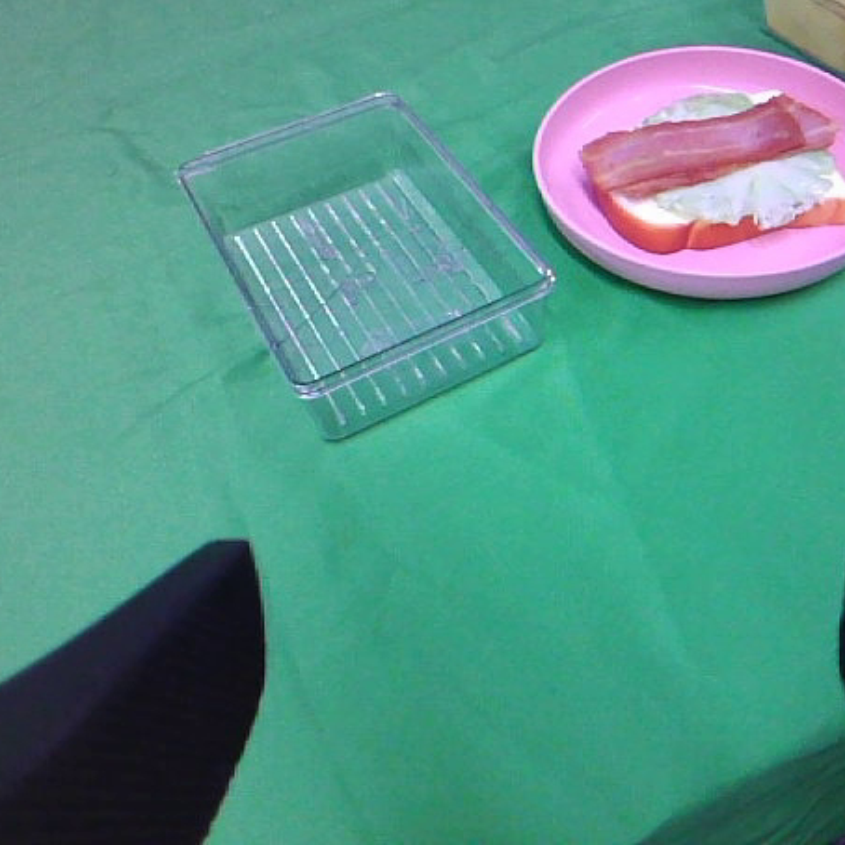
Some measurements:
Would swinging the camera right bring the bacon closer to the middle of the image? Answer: yes
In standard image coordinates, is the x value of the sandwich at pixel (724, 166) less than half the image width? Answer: no
